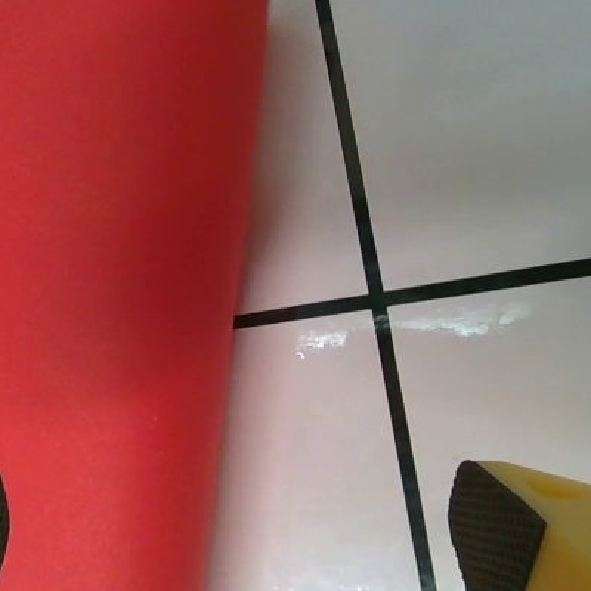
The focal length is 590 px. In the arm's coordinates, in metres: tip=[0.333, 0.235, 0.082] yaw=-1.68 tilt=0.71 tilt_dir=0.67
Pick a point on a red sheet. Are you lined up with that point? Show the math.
Red sheet: pixel (55, 214)
Spot straight below the gripper: (365, 412)
Offset right in the picture ≈ -0.058 m
Offset up in the picture ≈ 0.051 m
Picture right, in the arm's axes = (cos(yaw), sin(yaw)) = (cos(-1.68), sin(-1.68)) = (-0.109, -0.994)
Picture up, in the arm's axes = (-sin(yaw), cos(yaw)) = (0.994, -0.109)
Move = offset right × picture right + offset up × picture up = -0.058 × (-0.109, -0.994) + 0.051 × (0.994, -0.109) = (0.057, 0.052) m
New position = tip + move = (0.333, 0.235) + (0.057, 0.052) = (0.390, 0.287) m
Distance to move = √(0.057² + 0.052²) = 0.077 m
Lined up (within 0.02 m)? 0.077 ≥ 0.02, so no
